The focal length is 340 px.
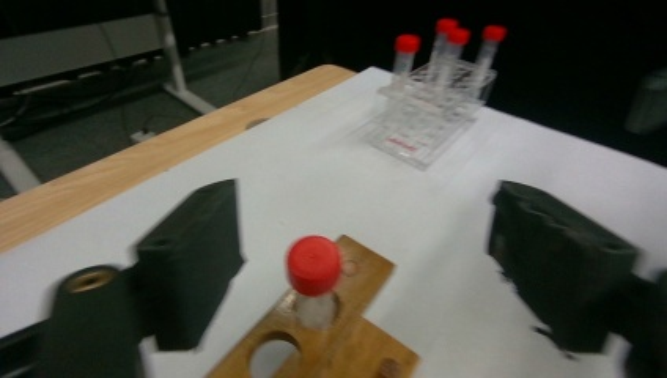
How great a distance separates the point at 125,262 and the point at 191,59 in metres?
2.169

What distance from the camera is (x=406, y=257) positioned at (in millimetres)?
295

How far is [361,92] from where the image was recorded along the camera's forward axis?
0.529 m

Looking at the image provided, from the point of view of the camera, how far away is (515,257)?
85mm

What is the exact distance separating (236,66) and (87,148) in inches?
39.00

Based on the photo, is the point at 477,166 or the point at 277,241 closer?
the point at 277,241

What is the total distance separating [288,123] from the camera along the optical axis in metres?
0.444

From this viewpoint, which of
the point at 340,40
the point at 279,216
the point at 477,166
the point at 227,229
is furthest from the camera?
the point at 340,40

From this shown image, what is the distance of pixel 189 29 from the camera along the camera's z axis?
2077mm

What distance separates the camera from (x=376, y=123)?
45.9cm

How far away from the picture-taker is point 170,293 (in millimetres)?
68

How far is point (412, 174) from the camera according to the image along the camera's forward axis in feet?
1.254

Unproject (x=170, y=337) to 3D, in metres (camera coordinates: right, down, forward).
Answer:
(-0.034, 0.031, 0.072)

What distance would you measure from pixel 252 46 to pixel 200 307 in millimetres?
2524

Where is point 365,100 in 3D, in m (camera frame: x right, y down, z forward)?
(0.048, -0.133, 0.509)

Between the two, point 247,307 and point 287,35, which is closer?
point 247,307

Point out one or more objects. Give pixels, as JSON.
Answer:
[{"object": "single red-capped clear tube", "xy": [315, 277]}]

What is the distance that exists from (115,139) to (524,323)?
1608mm
